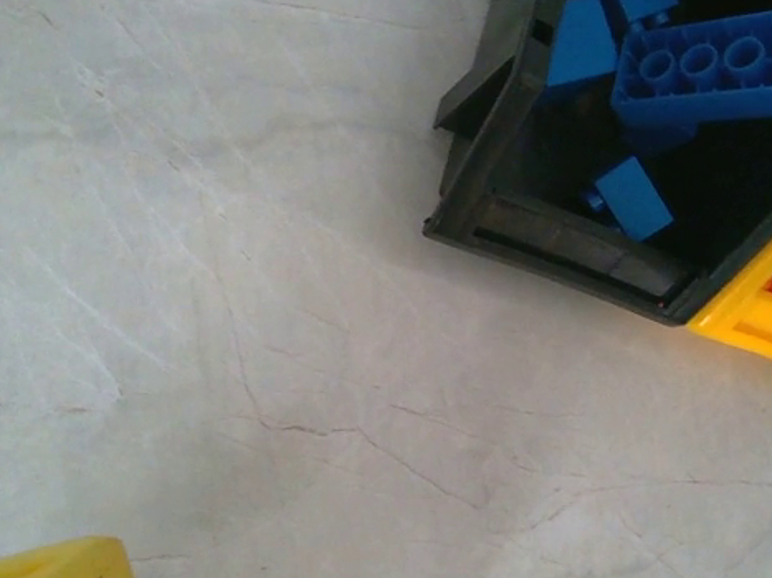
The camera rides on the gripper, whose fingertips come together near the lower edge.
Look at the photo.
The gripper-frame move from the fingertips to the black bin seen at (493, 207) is 1 inch to the right, 0 inches up and 6 inches forward.
